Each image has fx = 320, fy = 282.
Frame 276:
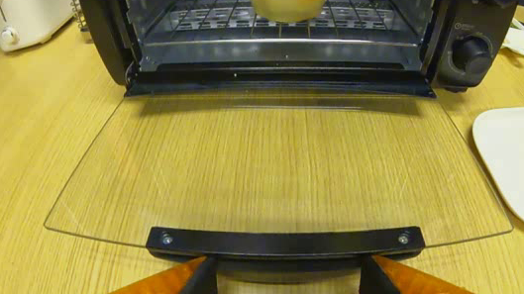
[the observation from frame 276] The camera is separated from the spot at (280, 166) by 20.5 cm.
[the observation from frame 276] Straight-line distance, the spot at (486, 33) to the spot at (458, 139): 9.5 cm.
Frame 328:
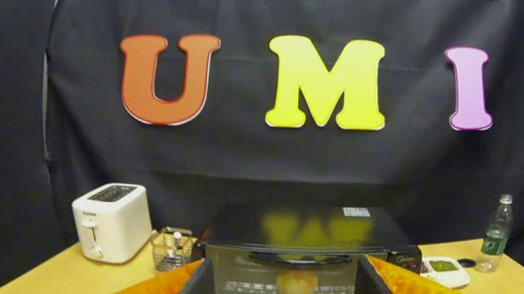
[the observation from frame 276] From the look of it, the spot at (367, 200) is 18.2 cm from the camera.
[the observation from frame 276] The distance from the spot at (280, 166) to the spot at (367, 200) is 6.1 cm.
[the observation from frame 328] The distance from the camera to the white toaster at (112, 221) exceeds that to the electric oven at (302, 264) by 18.0 cm.
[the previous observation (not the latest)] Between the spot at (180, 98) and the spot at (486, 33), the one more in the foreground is the spot at (486, 33).
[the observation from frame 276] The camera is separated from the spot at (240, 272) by 15.1 cm.
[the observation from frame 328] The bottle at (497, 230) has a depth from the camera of 50.3 cm.
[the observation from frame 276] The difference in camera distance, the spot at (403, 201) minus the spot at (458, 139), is -2.8 cm.
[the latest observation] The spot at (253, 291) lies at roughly 40.6 cm from the camera.
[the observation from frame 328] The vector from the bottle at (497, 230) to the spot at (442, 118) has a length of 41.0 cm.
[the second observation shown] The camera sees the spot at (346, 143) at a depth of 81.6 cm.
